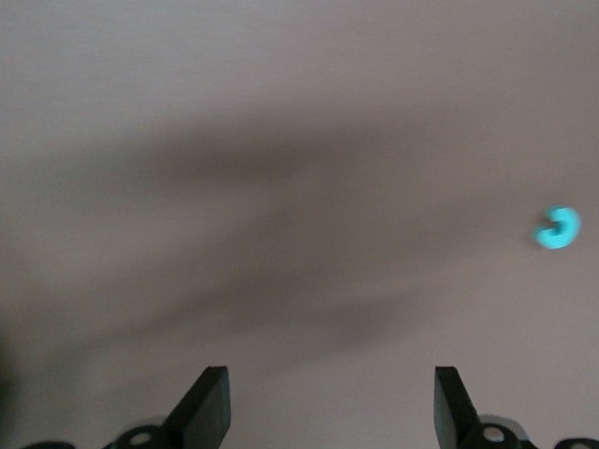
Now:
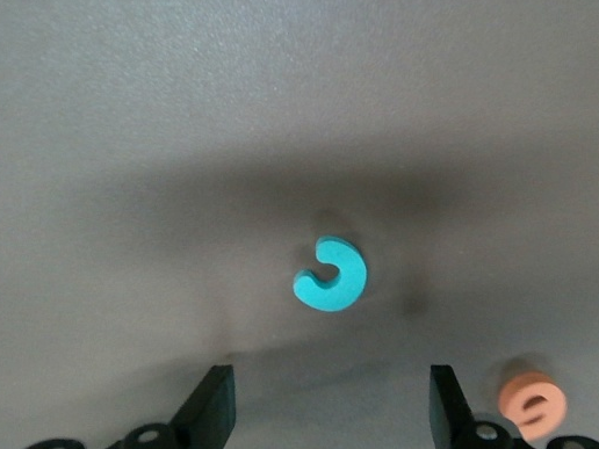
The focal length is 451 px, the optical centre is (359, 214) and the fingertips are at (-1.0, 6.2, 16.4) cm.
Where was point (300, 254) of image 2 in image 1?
[540, 217]
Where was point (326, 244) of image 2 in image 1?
[559, 210]
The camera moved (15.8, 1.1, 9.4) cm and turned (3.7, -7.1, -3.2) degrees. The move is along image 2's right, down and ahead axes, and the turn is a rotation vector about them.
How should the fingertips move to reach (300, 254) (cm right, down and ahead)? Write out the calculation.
Same point in image 1: (540, 217)
Lens distortion: small
Corrected for the turn = (540, 217) rotated by (-3.7, 7.1, 3.2) degrees = (608, 260)
Disparity in x = 608 − 300 = 308 px
Pixels from centre = 608 − 359 = 249 px
Depth = (focal length × move right − pixels from centre × move ahead) ÷ disparity = (451 × 15.8 − 249 × 9.4) ÷ 308 = (7125.8 − 2340.6) ÷ 308 = 4785.2 ÷ 308 = 15.5 cm
Right of the camera = (x − centre x) × depth ÷ focal length = (300 − 359) × 15.5 ÷ 451 = -2.0 cm
Down from the camera = (y − centre y) × depth ÷ focal length = (254 − 214) × 15.5 ÷ 451 = 1.4 cm
From the fingertips = (right, down, depth) − fingertips = (-2.0, 1.4, 15.5) − (-1.0, 6.2, 16.4) = (-1.0, -4.8, -0.9) cm
Is that point where the fingertips would close? no
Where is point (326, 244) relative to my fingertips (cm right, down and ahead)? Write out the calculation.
Same point in image 1: (559, 210)
Lens distortion: small
Corrected for the turn = (559, 210) rotated by (-3.7, 7.1, 3.2) degrees = (630, 253)
Disparity in x = 630 − 326 = 304 px
Pixels from centre = 630 − 359 = 271 px
Depth = (focal length × move right − pixels from centre × move ahead) ÷ disparity = (451 × 15.8 − 271 × 9.4) ÷ 304 = (7125.8 − 2547.4) ÷ 304 = 4578.4 ÷ 304 = 15.1 cm
Right of the camera = (x − centre x) × depth ÷ focal length = (326 − 359) × 15.1 ÷ 451 = -1.1 cm
Down from the camera = (y − centre y) × depth ÷ focal length = (244 − 214) × 15.1 ÷ 451 = 1.0 cm
From the fingertips = (right, down, depth) − fingertips = (-1.1, 1.0, 15.1) − (-1.0, 6.2, 16.4) = (-0.1, -5.2, -1.3) cm
Is that point where the fingertips would close? no
